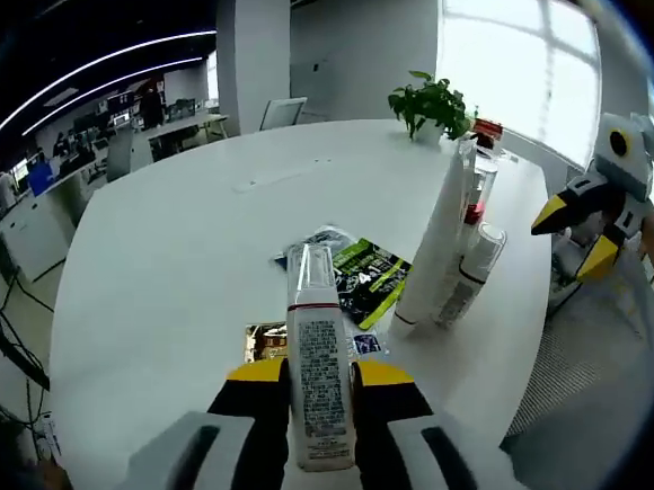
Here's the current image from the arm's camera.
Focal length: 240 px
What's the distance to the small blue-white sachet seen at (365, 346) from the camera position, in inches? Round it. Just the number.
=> 8
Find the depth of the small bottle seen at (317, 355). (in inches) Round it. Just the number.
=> 4
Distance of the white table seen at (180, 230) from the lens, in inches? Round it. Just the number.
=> 14
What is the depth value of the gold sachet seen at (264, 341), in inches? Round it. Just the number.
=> 8
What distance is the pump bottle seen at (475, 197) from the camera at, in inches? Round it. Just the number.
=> 6
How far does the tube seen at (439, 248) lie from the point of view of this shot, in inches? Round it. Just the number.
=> 6
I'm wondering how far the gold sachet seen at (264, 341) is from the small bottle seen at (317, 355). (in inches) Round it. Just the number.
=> 5
